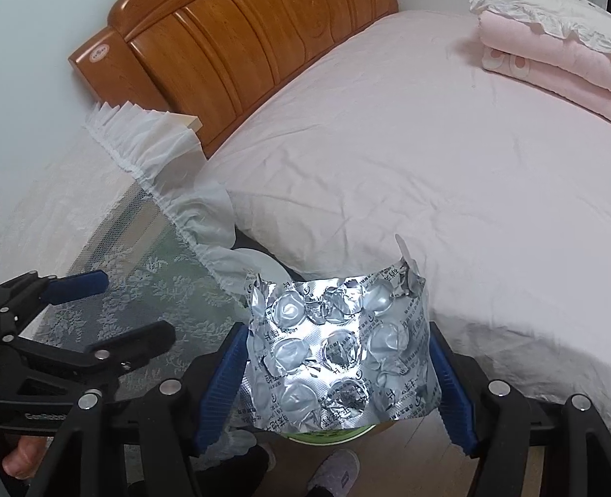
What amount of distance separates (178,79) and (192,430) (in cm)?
83.4

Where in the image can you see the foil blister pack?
(334,355)

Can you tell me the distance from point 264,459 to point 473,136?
109.9cm

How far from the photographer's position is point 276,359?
0.12 m

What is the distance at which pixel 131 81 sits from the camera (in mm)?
601

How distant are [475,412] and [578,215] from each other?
67.9 cm

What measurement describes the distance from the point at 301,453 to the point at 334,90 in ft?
3.84

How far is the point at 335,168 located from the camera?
26.87 inches

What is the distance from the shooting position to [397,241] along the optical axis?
1.780 feet

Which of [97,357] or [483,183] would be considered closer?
[97,357]

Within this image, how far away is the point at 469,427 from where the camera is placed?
6.1 centimetres

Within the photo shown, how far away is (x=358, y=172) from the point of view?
2.164 feet

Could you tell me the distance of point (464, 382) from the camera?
0.244 ft

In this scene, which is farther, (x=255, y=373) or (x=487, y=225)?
(x=487, y=225)

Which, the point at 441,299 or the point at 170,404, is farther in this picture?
the point at 441,299

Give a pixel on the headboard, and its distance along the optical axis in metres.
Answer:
(245, 25), 0.725 metres

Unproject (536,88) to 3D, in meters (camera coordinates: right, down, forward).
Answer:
(0.752, -0.541, 0.684)

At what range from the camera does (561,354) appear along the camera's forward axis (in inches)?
14.10

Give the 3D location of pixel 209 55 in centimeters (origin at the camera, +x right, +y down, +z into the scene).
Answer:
(-27.9, -53.6, 69.6)
